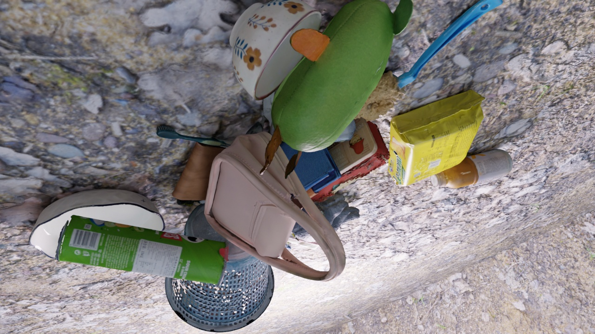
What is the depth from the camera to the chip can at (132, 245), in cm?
64.5
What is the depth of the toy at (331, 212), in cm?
90.9
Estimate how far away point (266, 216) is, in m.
0.581
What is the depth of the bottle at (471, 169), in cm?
99.7
